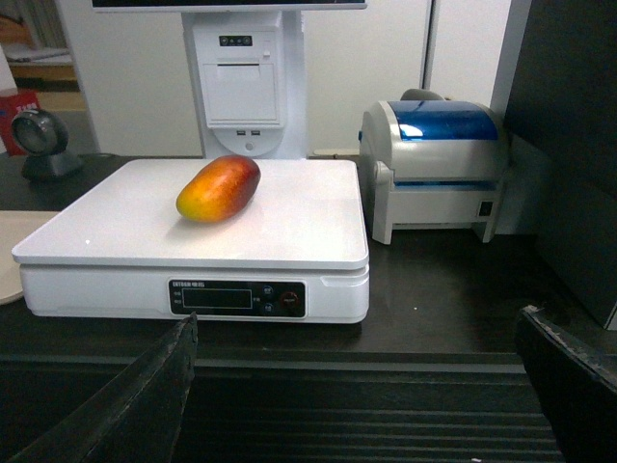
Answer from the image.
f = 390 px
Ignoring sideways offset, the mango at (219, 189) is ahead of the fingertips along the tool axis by 29.7 cm.
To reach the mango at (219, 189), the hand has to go left.
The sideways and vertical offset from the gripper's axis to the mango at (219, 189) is 11.3 cm left and 8.6 cm down.
